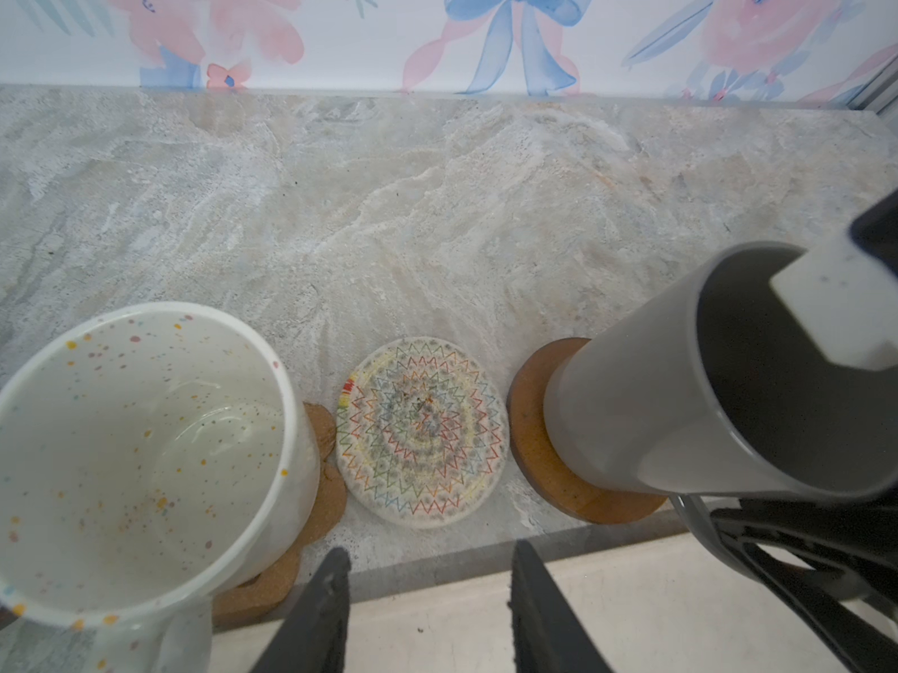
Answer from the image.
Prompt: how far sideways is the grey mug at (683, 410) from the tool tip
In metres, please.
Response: right 0.092

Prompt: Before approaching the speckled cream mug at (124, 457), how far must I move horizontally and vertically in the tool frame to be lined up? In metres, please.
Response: left 0.133, down 0.030

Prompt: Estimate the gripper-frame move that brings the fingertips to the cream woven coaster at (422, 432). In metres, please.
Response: right 0.001, down 0.054, forward 0.118

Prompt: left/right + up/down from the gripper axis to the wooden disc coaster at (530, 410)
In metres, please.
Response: right 0.067, down 0.049

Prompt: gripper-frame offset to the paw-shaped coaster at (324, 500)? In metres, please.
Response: left 0.051, down 0.070, forward 0.086

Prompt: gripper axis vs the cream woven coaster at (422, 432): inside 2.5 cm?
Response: No.

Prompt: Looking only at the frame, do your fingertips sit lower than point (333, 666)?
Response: No.

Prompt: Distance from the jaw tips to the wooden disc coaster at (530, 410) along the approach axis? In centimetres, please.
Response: 13.0

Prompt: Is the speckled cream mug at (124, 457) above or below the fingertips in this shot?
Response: Above.

